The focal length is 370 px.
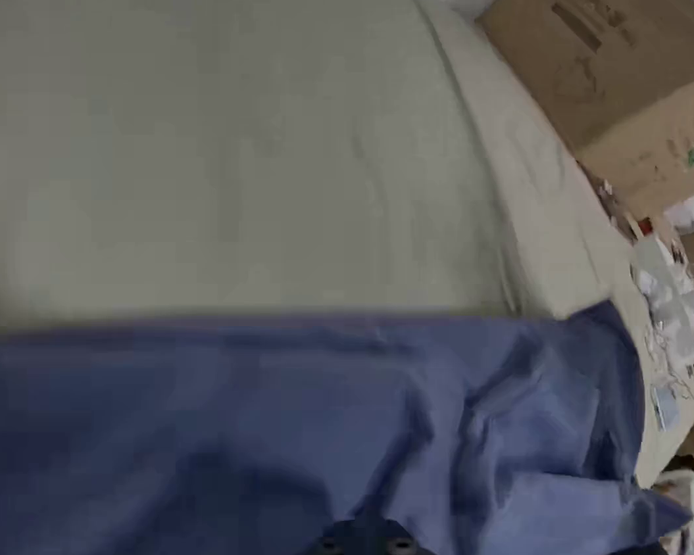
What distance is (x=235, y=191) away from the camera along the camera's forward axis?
0.18 m

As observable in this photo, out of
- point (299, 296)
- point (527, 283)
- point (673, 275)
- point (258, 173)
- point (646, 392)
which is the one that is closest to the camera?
point (299, 296)

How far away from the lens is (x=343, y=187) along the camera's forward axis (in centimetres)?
22.2

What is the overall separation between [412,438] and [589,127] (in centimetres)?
80.4

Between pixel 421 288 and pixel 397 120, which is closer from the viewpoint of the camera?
pixel 421 288

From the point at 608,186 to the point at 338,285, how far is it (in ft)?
3.00

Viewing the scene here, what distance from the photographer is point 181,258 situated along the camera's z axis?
0.15 meters

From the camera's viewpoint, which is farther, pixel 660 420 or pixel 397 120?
pixel 660 420

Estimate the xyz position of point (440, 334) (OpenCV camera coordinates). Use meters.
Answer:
(0.051, 0.030, 0.197)

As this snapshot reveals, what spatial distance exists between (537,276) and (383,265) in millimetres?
183

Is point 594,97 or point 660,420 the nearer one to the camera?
point 660,420

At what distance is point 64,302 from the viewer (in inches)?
4.53

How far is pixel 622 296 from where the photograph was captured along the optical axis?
0.48 metres

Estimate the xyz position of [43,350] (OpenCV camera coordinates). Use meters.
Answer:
(-0.107, 0.018, 0.102)

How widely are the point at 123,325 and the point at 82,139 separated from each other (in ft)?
0.34

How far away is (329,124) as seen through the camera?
0.25 m

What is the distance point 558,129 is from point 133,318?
87.3 cm

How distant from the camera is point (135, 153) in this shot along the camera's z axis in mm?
162

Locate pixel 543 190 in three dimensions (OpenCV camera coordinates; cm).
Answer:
(24.4, -12.2, 43.2)

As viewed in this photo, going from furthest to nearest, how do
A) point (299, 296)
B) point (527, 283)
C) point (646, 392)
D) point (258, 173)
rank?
point (646, 392) → point (527, 283) → point (258, 173) → point (299, 296)

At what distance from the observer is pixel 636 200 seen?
2.748 feet

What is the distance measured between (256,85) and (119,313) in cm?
17.9

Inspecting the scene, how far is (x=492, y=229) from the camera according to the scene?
29.8 cm
